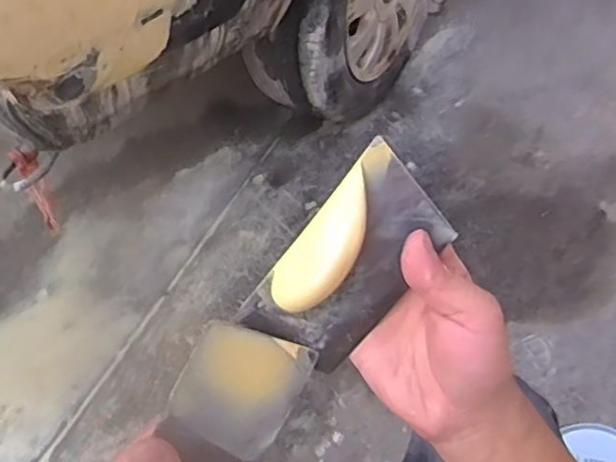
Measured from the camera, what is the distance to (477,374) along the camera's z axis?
0.308 meters

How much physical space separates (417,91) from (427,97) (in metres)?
0.027

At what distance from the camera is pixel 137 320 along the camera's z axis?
41.99 inches

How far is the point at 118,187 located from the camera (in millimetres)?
1254

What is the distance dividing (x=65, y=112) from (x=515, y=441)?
1.869ft

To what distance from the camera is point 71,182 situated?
4.231 ft

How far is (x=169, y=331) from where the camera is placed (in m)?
1.043

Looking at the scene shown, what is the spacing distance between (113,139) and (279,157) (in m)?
0.383

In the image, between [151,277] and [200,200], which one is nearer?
[151,277]

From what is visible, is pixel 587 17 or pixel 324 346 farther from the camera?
pixel 587 17

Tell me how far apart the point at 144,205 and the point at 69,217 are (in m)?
0.153

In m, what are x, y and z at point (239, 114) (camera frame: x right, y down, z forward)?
(-0.145, -0.245, 1.314)

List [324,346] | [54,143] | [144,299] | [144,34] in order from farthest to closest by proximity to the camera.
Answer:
[144,299]
[54,143]
[144,34]
[324,346]

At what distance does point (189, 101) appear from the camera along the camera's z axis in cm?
126.5

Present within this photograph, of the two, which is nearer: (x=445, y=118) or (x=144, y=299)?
(x=144, y=299)

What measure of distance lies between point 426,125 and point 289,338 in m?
1.087

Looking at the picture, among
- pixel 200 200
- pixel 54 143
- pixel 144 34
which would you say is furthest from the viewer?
pixel 200 200

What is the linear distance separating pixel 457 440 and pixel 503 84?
3.926 ft

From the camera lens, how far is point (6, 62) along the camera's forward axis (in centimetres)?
53.5

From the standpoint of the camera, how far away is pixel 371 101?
129.8 cm

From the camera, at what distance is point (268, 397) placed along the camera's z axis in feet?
1.106

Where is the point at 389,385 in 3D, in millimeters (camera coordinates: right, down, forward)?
(44, 84, 338)

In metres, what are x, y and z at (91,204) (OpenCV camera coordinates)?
(-0.431, -0.054, 1.243)
